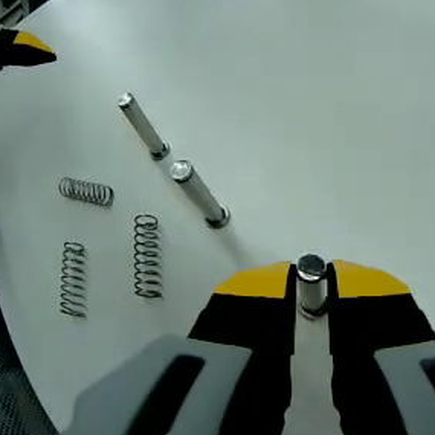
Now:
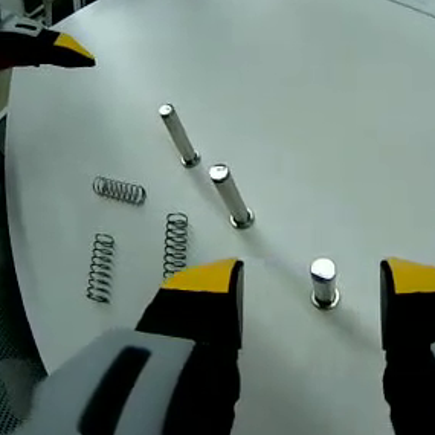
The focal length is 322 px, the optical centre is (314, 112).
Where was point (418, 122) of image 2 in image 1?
[410, 98]
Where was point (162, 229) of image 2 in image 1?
[131, 234]
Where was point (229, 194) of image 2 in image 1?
[196, 192]
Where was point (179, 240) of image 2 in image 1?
[149, 245]
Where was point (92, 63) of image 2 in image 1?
[53, 58]
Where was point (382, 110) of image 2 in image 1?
[368, 86]
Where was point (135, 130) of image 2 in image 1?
[102, 123]
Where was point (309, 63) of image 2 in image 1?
[286, 37]
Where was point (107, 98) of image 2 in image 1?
[75, 90]
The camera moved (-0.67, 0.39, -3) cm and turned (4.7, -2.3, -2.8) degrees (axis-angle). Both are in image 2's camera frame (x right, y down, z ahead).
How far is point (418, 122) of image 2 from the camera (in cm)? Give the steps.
Same point in image 1: (410, 98)
Lens distortion: too large to triangulate
Depth by eye ≈ 27.3 cm
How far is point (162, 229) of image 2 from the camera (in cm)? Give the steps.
Same point in image 1: (131, 234)
Lens distortion: too large to triangulate
Depth by eye ≈ 20.9 cm
